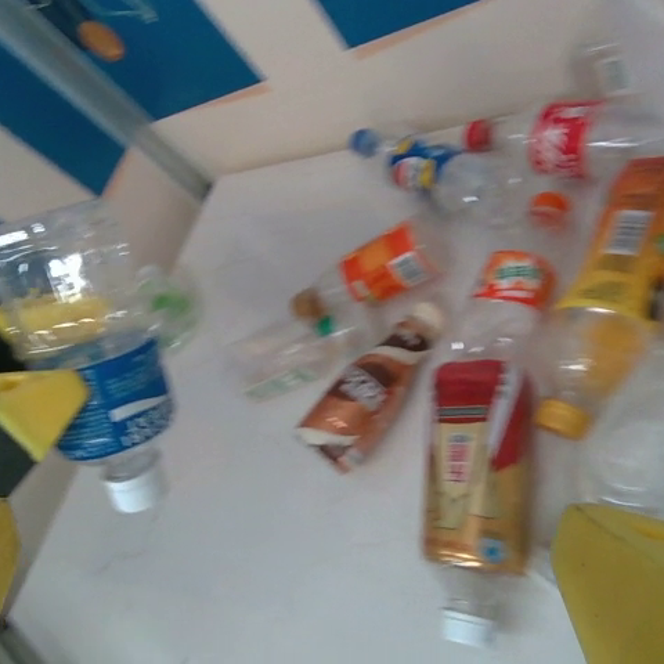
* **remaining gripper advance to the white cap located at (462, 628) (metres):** 0.144
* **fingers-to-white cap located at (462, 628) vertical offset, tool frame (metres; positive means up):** -0.237
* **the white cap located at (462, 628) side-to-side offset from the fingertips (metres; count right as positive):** 0.110
